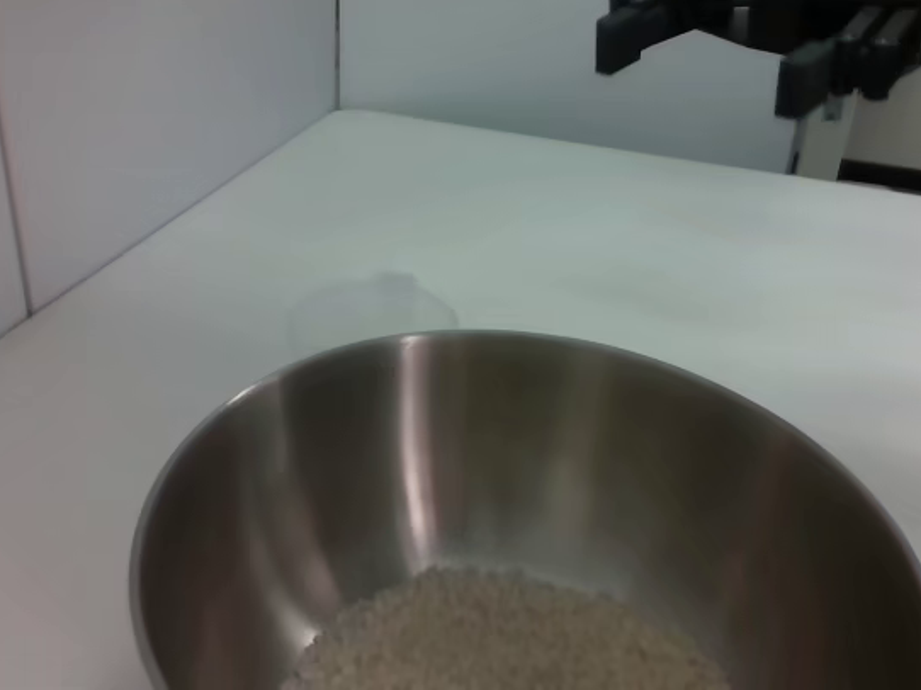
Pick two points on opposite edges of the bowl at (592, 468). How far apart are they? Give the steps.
Real span ≈ 21.6 cm
Edge pixels: (143, 510), (882, 510)
Span in pixels = 882 − 143 = 739 px
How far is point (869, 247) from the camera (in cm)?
67.2
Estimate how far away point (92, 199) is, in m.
0.597
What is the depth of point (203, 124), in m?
0.690
